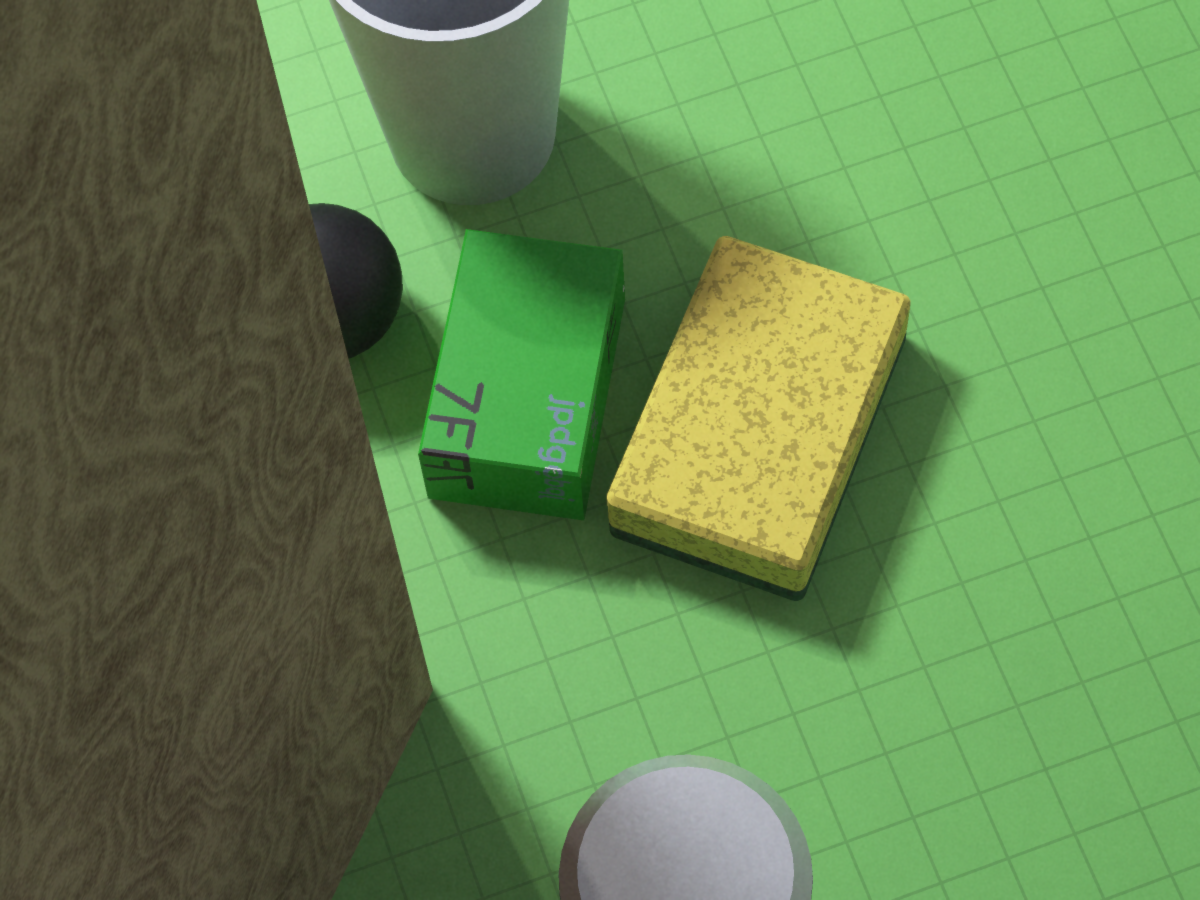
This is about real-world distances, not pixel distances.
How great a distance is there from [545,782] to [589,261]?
14.0 centimetres

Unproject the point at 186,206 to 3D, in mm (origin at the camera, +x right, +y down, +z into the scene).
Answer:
(-67, -39, 461)

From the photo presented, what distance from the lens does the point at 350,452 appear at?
601 millimetres

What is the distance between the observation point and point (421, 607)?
0.76 metres

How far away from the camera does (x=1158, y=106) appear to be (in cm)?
82.0

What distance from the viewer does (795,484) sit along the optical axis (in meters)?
0.75

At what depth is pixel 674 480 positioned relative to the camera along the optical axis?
74.9cm

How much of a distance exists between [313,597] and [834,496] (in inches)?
7.20

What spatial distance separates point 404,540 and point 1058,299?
0.19 m

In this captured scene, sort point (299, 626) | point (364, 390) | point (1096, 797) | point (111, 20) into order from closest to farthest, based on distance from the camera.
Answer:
point (111, 20) < point (299, 626) < point (1096, 797) < point (364, 390)

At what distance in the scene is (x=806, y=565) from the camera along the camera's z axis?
2.428 ft

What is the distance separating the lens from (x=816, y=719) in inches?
29.39

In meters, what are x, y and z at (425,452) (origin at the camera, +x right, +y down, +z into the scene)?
(-0.046, 0.001, 0.749)

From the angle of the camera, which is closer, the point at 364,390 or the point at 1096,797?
the point at 1096,797

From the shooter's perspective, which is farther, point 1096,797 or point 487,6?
point 487,6

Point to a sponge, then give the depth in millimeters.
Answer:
(758, 417), 756 millimeters

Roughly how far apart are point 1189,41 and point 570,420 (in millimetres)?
224

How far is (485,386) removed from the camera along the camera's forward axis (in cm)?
75.6
